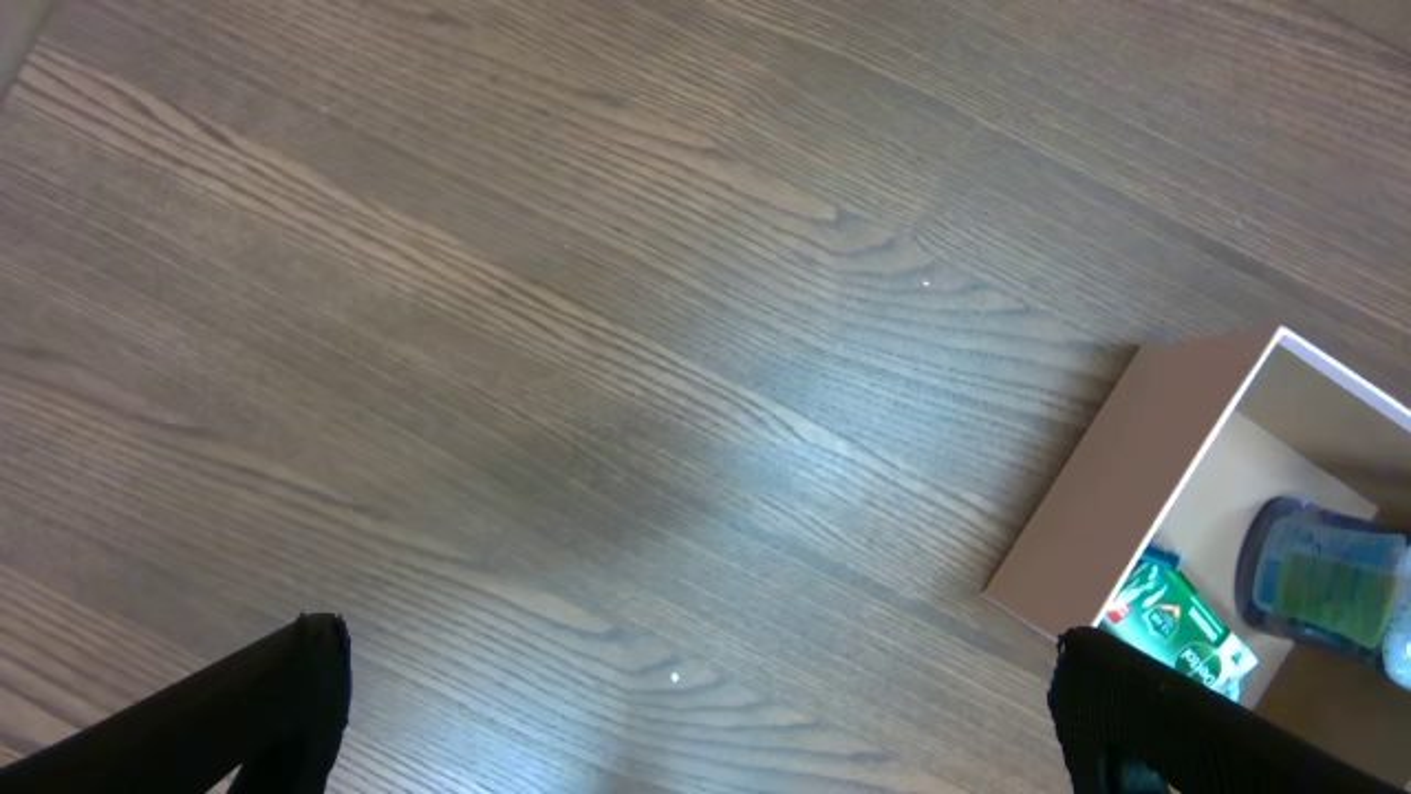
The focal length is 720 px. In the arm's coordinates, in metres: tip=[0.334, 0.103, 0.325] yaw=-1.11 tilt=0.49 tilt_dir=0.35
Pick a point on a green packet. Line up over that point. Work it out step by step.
Green packet: at (1158, 614)
Spot straight below the gripper: (670, 472)
Gap right in the image ≈ 0.282 m
Gap up in the image ≈ -0.077 m
Image right, in the arm's axes = (cos(yaw), sin(yaw)) = (cos(-1.11), sin(-1.11)) = (0.445, -0.896)
Image up, in the arm's axes = (-sin(yaw), cos(yaw)) = (0.896, 0.445)
Move = gap right × image right + gap up × image up = 0.282 × (0.445, -0.896) + (-0.077) × (0.896, 0.445) = (0.056, -0.287) m
Goal = tip + move = (0.334, 0.103) + (0.056, -0.287) = (0.390, -0.184) m
Length of the move = √(0.056² + (-0.287)²) = 0.292 m
Lined up to begin with (within 0.02 m)? 0.292 ≥ 0.02, so no
